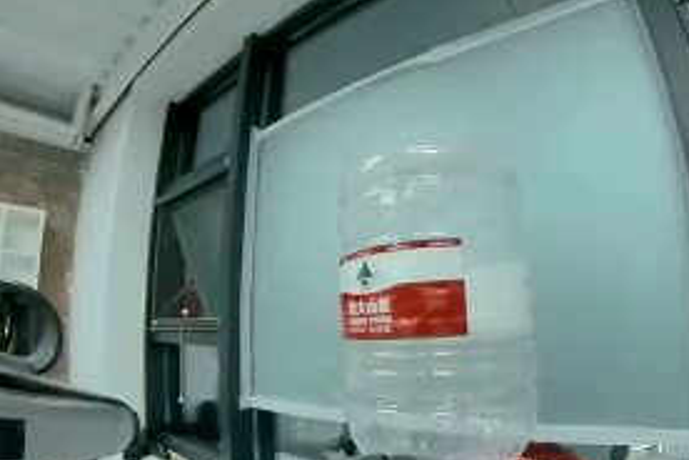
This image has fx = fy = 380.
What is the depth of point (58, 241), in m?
2.342
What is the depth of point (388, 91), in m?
1.270
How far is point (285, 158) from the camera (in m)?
1.539
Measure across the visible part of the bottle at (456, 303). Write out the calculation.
Physical size ≈ 20.5 cm
Endpoints: (343, 306), (528, 302)
Apparent size = √((528 − 343)² + (306 − 302)²) = 185 px
